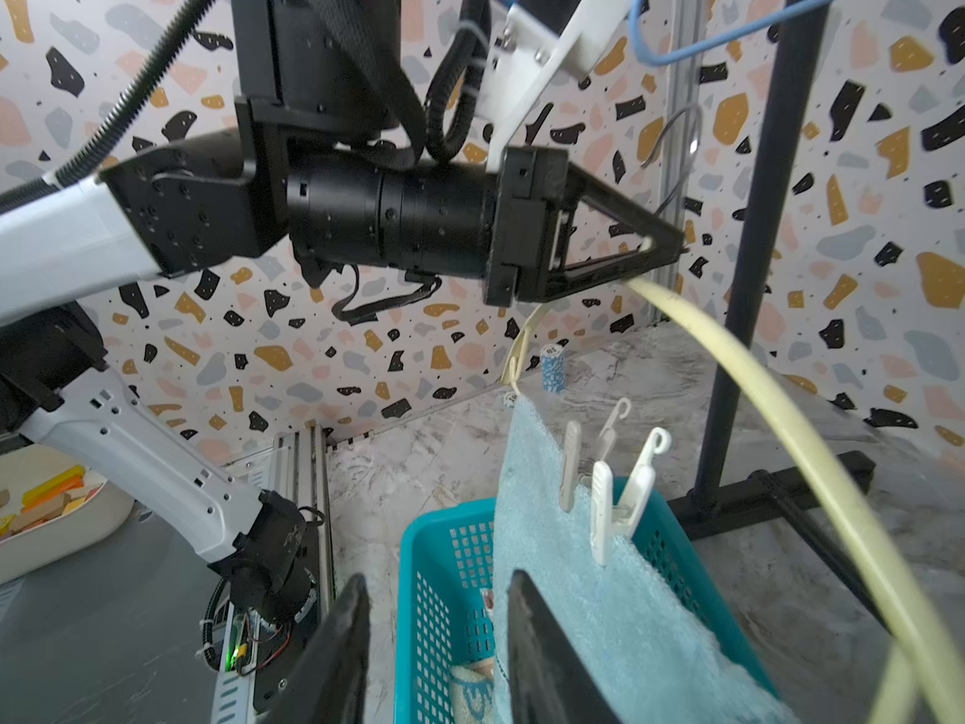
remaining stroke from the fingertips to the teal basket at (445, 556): 24.1 centimeters
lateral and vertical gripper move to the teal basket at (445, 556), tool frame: 0.4 centimeters to the right and 28.2 centimeters down
